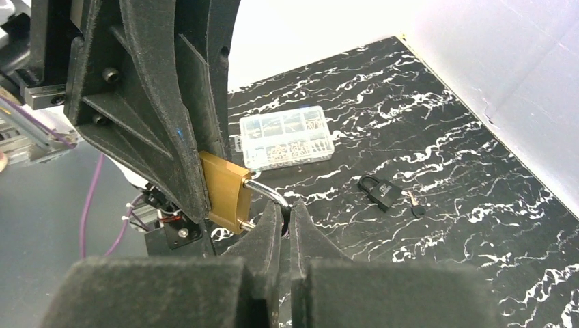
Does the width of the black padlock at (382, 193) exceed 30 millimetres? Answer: Yes
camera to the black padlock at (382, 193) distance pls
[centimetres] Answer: 62 centimetres
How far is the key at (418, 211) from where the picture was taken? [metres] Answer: 0.62 metres
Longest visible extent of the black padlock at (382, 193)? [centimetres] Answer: 9 centimetres
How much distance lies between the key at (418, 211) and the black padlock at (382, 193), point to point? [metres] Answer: 0.09 metres
